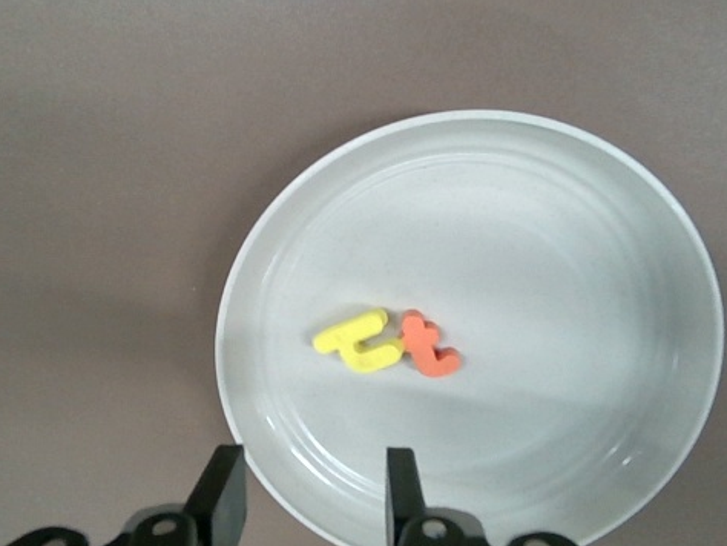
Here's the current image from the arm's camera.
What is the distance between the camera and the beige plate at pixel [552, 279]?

0.243 m

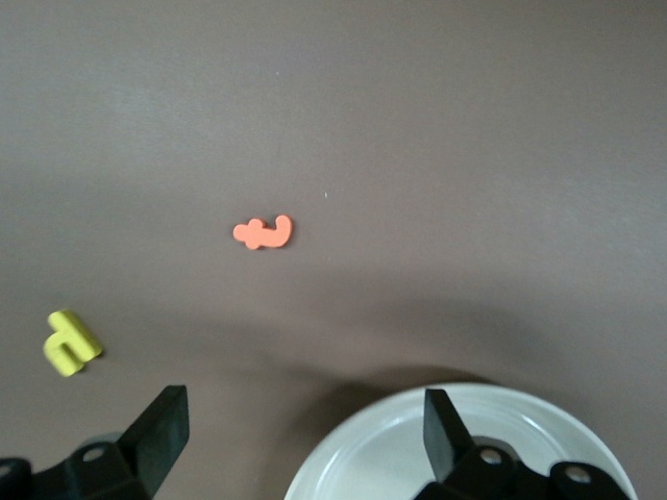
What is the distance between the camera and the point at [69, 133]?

0.222 m

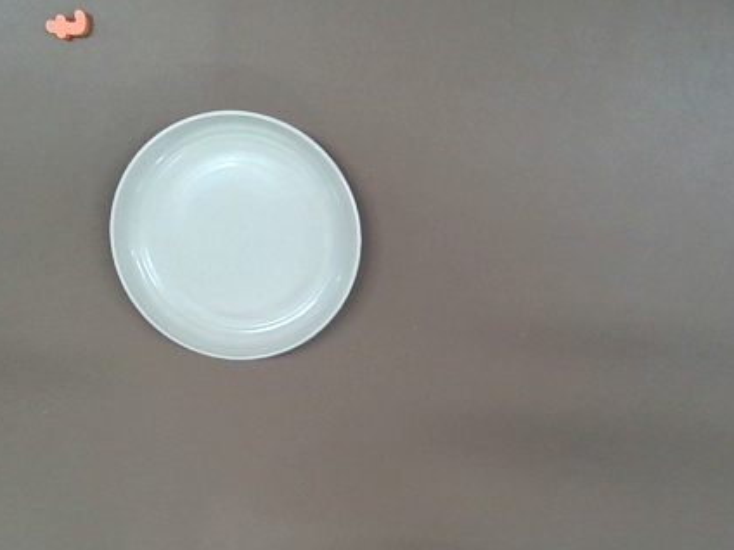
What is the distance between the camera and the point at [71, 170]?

0.544 m

